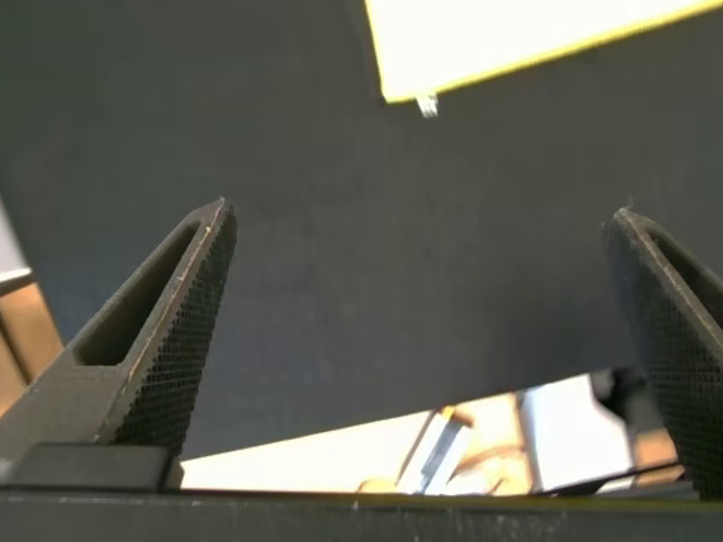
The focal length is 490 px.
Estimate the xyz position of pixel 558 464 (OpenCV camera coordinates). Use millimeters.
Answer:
(153, 151, 373)

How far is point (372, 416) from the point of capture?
38.6 centimetres

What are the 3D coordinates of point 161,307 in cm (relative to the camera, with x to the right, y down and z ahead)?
(-3.6, 0.7, 8.9)

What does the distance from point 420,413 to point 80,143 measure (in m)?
0.339

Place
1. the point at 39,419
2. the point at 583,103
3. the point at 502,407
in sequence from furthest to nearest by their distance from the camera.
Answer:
the point at 502,407 > the point at 583,103 > the point at 39,419

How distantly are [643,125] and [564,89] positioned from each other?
0.193 feet

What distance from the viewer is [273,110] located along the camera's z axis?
0.356 m

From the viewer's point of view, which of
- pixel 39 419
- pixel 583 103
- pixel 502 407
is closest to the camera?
pixel 39 419

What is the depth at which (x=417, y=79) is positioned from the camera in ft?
1.087

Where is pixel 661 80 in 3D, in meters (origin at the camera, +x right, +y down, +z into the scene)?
(0.199, -0.126, 0.314)

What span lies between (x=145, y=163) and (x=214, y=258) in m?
0.310

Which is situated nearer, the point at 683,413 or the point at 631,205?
the point at 683,413

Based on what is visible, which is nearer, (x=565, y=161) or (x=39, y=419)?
(x=39, y=419)

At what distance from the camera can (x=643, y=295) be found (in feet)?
0.331

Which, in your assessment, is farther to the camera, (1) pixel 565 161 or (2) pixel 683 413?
(1) pixel 565 161

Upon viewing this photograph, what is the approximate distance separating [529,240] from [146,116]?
300 mm

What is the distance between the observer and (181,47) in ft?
1.175

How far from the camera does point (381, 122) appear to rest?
0.346m

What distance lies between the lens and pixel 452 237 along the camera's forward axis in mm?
352

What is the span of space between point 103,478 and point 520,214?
1.064ft

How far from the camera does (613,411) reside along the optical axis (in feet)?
1.188

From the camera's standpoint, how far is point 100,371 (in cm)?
7.6

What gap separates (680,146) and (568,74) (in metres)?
0.089
